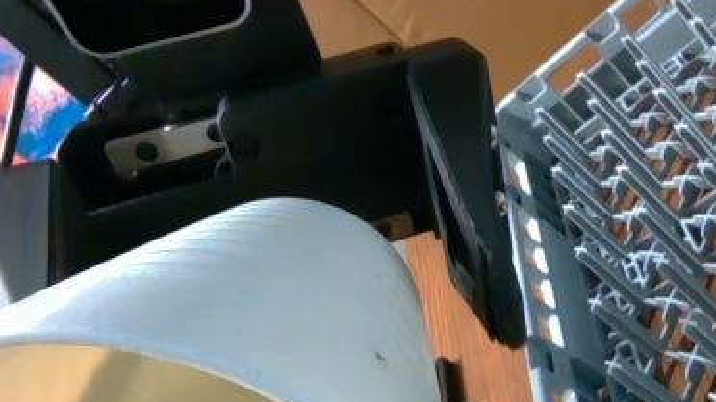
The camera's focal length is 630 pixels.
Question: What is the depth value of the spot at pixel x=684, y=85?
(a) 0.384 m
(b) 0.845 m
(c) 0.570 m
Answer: c

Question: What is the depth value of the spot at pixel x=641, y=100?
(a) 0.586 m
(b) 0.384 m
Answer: a

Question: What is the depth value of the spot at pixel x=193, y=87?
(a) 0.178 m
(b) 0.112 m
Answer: a

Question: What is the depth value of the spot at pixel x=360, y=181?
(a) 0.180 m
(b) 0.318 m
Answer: a

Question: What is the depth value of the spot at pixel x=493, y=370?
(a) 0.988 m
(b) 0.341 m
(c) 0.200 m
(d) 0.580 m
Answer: d

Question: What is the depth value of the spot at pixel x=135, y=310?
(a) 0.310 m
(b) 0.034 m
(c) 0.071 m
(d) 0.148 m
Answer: c

